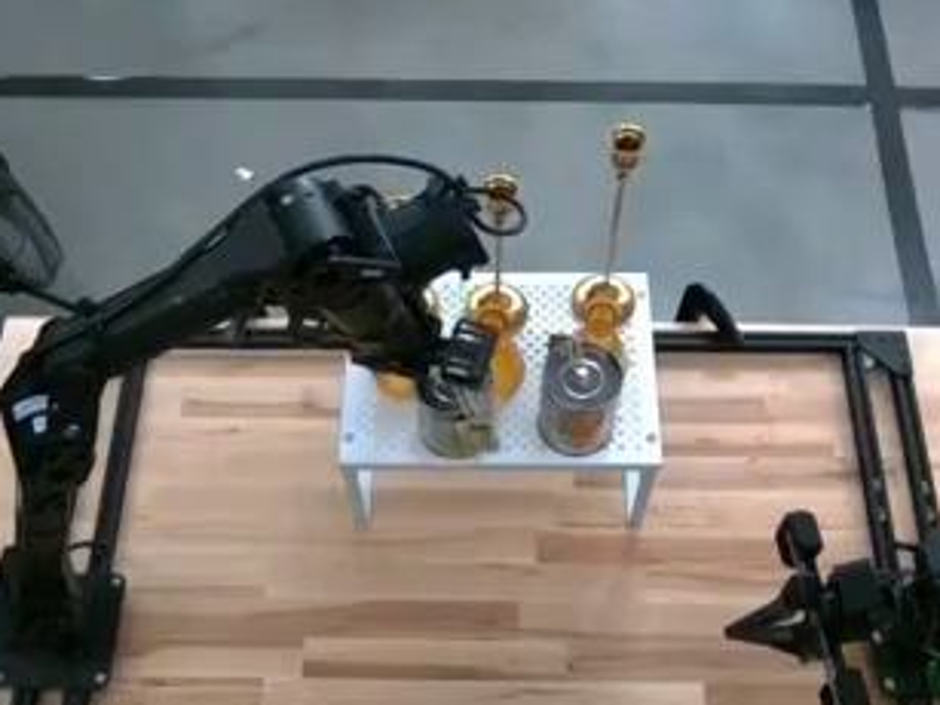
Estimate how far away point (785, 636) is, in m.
0.861
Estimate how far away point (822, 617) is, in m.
0.869
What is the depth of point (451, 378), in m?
0.801
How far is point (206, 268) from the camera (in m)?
0.663
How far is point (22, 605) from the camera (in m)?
0.890
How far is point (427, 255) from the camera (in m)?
0.709
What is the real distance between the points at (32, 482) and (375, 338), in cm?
27.9
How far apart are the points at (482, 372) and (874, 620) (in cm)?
37.8
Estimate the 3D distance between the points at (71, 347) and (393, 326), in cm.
23.9
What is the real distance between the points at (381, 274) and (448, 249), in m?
0.059
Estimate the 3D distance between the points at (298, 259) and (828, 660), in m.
0.566
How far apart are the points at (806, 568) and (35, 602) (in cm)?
70.8
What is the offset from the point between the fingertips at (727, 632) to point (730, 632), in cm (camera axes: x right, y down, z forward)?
0.1, -0.1, -0.6
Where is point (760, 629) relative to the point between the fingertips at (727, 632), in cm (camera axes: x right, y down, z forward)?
2.7, -0.4, -1.2
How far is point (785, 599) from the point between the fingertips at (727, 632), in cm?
5.9
